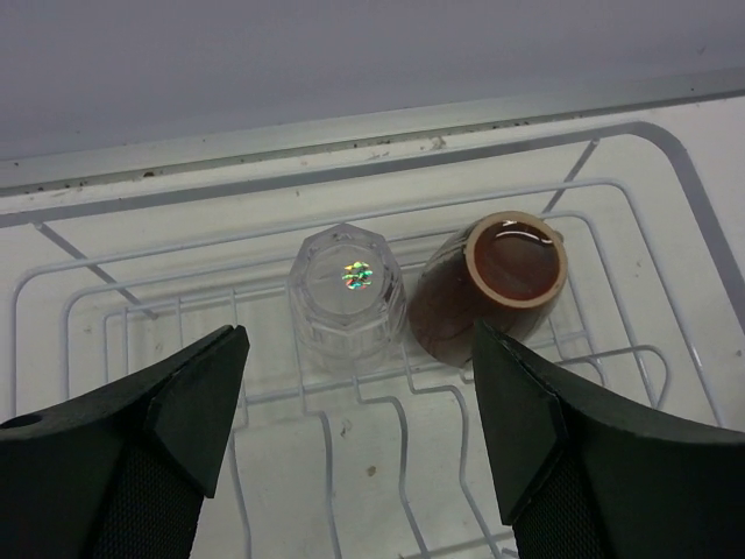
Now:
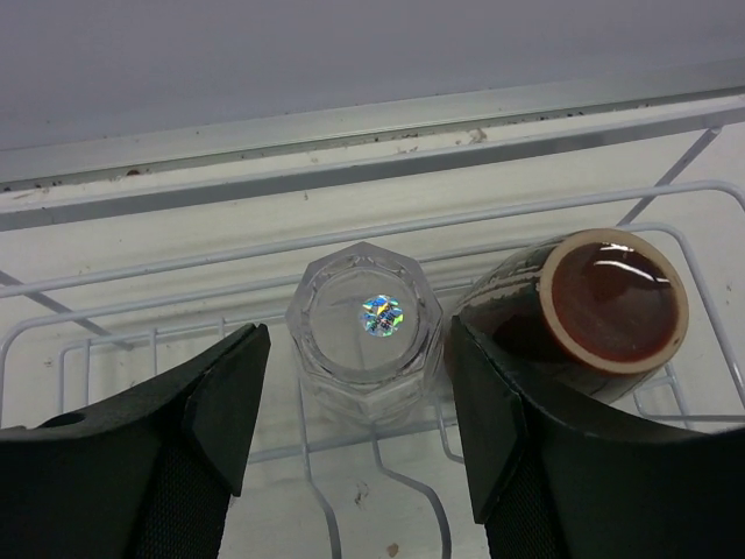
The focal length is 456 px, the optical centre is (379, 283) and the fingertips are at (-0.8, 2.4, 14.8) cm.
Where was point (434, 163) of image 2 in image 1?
[400, 165]
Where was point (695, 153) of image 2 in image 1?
[586, 157]
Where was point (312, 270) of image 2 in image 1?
[306, 244]
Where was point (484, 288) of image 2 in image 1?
[435, 257]
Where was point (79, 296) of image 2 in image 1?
[113, 274]
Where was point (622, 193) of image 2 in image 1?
[540, 187]
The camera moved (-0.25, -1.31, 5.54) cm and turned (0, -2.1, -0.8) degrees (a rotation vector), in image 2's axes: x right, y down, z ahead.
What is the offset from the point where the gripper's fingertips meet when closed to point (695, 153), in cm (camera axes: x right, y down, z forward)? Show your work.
In image 1: (586, 157)
Lens distortion: small
Corrected for the turn = (586, 157) rotated by (0, 2.1, 0.8) degrees = (608, 158)
Disparity in x = 608 - 695 = -87 px
Pixels from centre = 608 - 379 = 229 px
Depth = (focal length * move right - pixels from centre * move ahead) / disparity = (456 * (-0.25) - 229 * 5.54) / (-87) = (-114 - 1268.66) / (-87) = -1382.66 / (-87) = 15.9 cm
Right of the camera: about 11.2 cm
Down from the camera: about -4.6 cm
Offset = (right, down, depth) - fingertips = (11.2, -4.6, 15.9) - (-0.8, 2.4, 14.8) = (12.0, -7.0, 1.1) cm
If I closed now, would that point be between the fingertips? no
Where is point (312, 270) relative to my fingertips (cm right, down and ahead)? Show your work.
In image 1: (306, 244)
Lens distortion: small
Corrected for the turn = (306, 244) rotated by (0, 2.1, 0.8) degrees = (324, 243)
Disparity in y = 243 - 270 = -27 px
Pixels from centre = 243 - 283 = -40 px
Depth = (focal length * move down - pixels from centre * move ahead) / disparity = (456 * (-1.31) - (-40) * 5.54) / (-27) = (-597.36 - (-221.6)) / (-27) = -375.76 / (-27) = 13.9 cm
Right of the camera = (x - centre x) * depth / focal length = (312 - 379) * 13.9 / 456 = -2.0 cm
Down from the camera = (y - centre y) * depth / focal length = (270 - 283) * 13.9 / 456 = -0.4 cm
Offset = (right, down, depth) - fingertips = (-2.0, -0.4, 13.9) - (-0.8, 2.4, 14.8) = (-1.2, -2.8, -0.9) cm
If I closed now, would that point be between the fingertips? no
